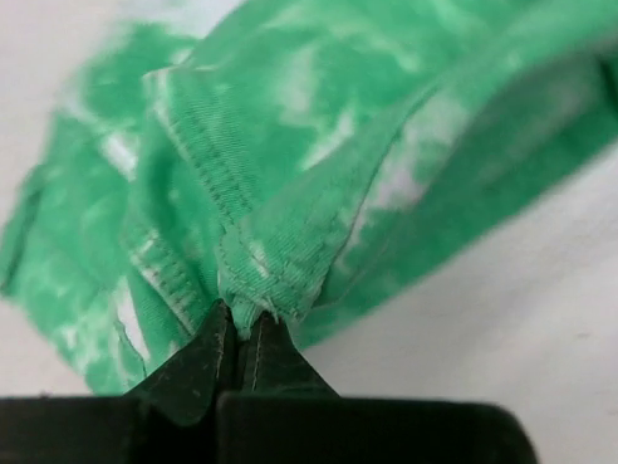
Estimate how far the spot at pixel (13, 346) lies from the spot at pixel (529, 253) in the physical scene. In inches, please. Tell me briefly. The distance from the spot at pixel (529, 253) to the spot at pixel (13, 346) is 11.6 in.
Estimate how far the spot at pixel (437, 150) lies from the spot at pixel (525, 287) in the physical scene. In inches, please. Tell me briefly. The distance from the spot at pixel (525, 287) to the spot at pixel (437, 150) is 4.0 in.
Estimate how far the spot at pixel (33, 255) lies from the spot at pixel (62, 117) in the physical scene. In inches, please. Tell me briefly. The distance from the spot at pixel (62, 117) to the spot at pixel (33, 255) is 3.1 in.
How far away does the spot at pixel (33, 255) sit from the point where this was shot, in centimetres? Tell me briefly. The spot at pixel (33, 255) lies at roughly 26.5 cm from the camera.
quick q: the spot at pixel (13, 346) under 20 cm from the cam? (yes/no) No
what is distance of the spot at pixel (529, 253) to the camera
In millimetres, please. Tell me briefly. Relative to the camera, the spot at pixel (529, 253) sits at a depth of 219 mm.
